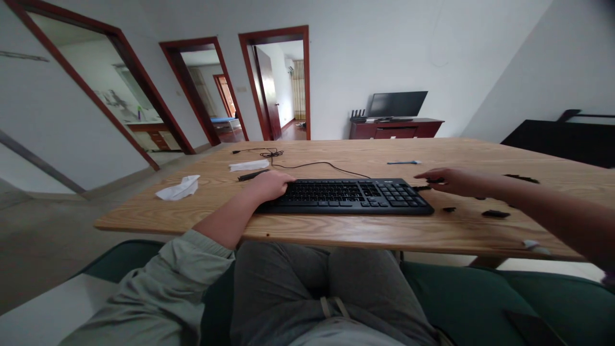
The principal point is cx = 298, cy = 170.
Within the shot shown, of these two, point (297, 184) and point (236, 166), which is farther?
point (236, 166)

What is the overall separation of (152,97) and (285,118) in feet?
11.093

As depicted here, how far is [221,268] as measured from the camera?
22.9 cm

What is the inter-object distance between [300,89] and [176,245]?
22.254 ft

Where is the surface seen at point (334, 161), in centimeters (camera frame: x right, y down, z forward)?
(14.4, -4.9, 58.7)

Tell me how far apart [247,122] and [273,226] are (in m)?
2.785

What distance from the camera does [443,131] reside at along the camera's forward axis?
83.69 inches

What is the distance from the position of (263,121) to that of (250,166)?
2.443 meters

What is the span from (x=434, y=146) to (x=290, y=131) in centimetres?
476.4

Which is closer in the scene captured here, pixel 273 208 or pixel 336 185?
pixel 273 208

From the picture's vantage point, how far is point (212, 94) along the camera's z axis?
521.7 centimetres

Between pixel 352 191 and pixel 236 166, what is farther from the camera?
pixel 236 166

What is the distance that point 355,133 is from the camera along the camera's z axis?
2.332 meters

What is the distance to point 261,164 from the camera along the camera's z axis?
1.889ft

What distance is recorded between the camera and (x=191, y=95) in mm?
2293

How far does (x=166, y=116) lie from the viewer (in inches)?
86.58

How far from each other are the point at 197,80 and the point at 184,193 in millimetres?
7052

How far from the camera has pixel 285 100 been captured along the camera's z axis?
4.853 meters

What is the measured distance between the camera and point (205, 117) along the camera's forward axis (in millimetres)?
2634

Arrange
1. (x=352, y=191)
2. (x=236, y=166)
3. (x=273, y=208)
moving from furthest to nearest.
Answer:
(x=236, y=166)
(x=352, y=191)
(x=273, y=208)

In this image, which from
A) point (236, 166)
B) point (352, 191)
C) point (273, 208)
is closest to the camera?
point (273, 208)

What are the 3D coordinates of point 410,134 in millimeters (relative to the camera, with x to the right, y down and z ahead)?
(1644, -699, 2169)

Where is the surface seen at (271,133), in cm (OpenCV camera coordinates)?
(-52.2, -95.3, 289.8)
